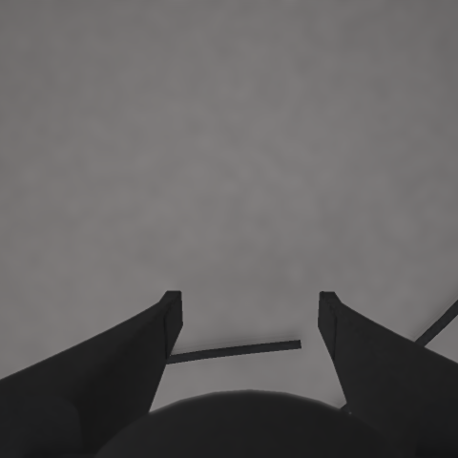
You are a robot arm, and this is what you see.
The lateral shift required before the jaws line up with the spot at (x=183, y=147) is 32 millimeters to the left.
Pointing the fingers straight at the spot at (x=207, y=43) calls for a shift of 19 millimeters to the left and 119 millimeters up.
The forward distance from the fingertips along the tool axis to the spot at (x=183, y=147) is 17 millimeters.
